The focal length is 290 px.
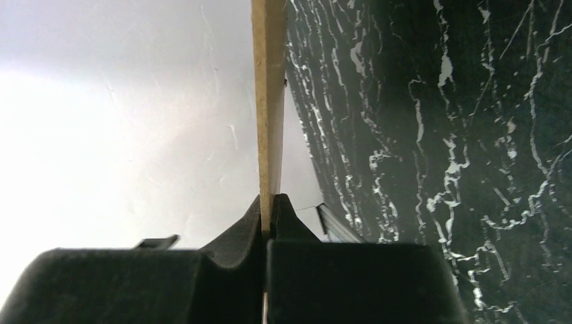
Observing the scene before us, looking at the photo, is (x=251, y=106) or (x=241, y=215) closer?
(x=251, y=106)

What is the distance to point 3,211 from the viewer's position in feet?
1.723

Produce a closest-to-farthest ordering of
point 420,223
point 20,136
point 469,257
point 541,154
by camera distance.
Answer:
1. point 541,154
2. point 469,257
3. point 420,223
4. point 20,136

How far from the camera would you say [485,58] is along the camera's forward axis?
21.1cm

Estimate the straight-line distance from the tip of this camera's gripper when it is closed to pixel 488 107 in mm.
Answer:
191

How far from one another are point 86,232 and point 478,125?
27.05 inches

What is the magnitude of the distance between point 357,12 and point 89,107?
485mm

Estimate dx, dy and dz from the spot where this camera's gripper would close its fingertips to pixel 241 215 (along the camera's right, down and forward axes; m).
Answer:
(-0.101, 0.104, 0.554)

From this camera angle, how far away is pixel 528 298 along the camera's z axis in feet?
0.879

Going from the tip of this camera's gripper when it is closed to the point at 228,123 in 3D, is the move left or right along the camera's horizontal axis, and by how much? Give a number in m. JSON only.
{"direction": "left", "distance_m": 0.115}

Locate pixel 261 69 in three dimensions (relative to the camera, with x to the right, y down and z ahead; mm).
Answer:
(-7, -27, 81)

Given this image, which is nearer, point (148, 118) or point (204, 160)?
point (148, 118)

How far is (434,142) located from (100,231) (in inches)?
24.99

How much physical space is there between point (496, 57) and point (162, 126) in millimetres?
543

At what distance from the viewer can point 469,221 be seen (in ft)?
0.969

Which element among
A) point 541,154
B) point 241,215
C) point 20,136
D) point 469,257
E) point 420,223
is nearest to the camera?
point 541,154

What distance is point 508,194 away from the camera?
240mm

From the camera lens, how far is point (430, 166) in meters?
0.315

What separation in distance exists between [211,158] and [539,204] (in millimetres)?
546

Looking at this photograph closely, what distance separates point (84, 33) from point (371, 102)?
484 mm

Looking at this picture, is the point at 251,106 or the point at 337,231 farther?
the point at 337,231

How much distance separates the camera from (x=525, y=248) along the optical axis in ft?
0.811

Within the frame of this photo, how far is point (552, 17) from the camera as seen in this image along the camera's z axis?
0.548 feet

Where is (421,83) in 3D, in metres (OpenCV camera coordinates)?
(0.128, -0.078, 0.276)

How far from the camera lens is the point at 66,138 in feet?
1.723

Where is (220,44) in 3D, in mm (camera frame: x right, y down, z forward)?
(-127, -232, 563)

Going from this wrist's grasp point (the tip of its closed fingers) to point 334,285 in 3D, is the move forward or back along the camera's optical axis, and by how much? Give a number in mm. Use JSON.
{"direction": "back", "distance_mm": 118}
